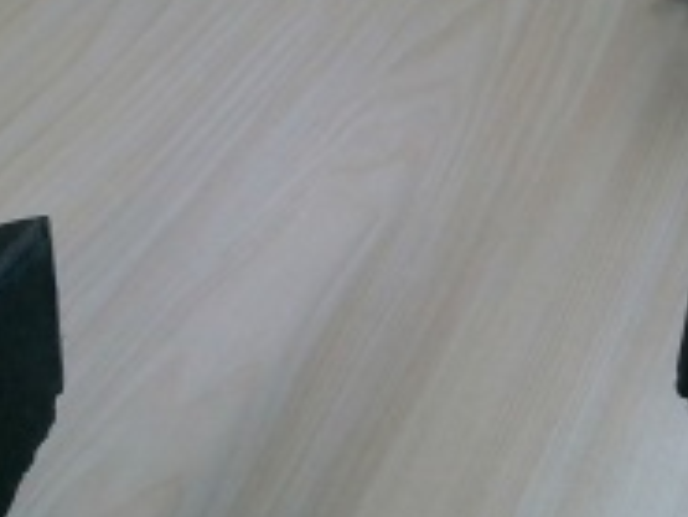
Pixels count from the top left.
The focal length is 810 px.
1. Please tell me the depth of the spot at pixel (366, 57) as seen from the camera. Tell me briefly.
It's 32.5 centimetres away.
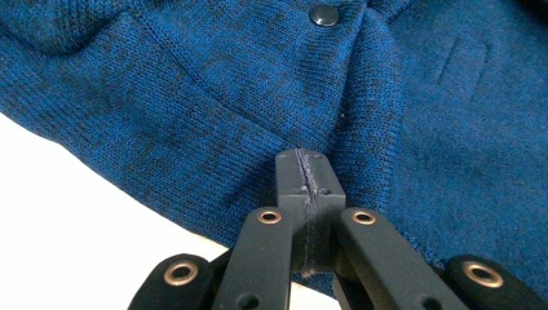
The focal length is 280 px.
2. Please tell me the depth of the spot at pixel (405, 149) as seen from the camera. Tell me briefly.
It's 10.8 centimetres away.
